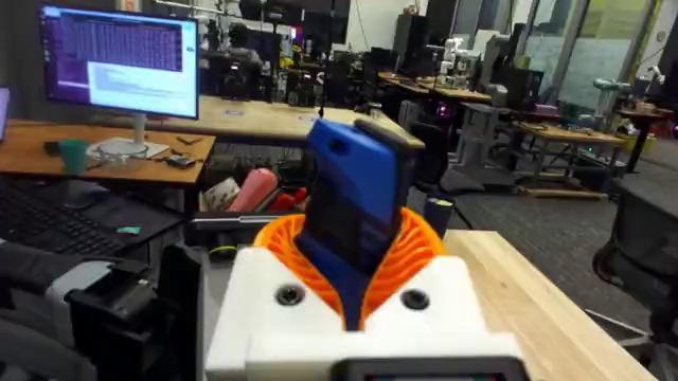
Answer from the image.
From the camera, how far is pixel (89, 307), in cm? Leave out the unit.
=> 32.5
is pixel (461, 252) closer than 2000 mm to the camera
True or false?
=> true
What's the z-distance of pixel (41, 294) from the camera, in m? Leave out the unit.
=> 0.342
